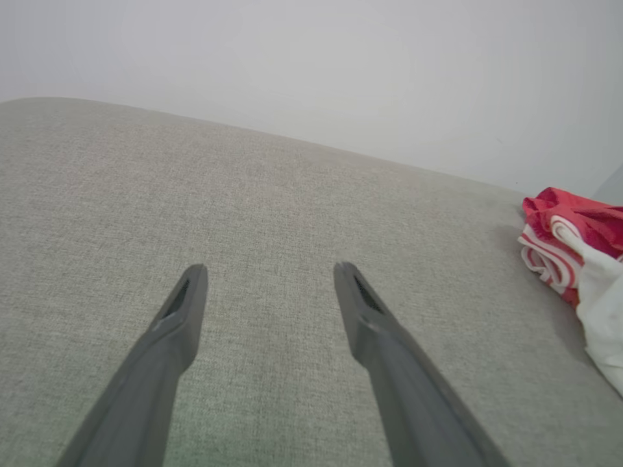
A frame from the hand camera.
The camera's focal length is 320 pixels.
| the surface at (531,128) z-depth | 23.3 in |
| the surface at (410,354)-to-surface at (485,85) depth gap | 18.0 in |
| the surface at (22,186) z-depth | 8.2 in |
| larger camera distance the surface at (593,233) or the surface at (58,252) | The surface at (593,233) |
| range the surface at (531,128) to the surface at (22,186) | 28.5 in |
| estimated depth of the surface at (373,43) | 18.6 in |
